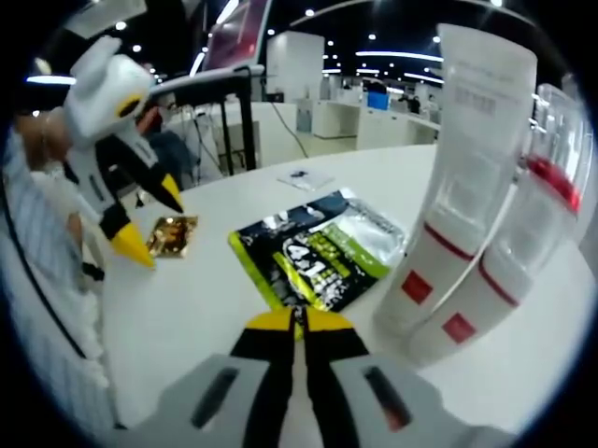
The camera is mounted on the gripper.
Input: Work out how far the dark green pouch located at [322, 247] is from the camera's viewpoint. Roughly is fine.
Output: ~17 cm
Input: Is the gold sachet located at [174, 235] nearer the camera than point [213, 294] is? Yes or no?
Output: no
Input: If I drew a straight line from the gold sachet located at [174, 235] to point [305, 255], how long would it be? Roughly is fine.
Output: ~14 cm
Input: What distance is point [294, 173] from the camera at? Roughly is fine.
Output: ~30 cm
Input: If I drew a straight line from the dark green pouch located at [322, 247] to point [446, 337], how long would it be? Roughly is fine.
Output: ~12 cm
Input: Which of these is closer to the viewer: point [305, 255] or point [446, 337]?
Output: point [446, 337]
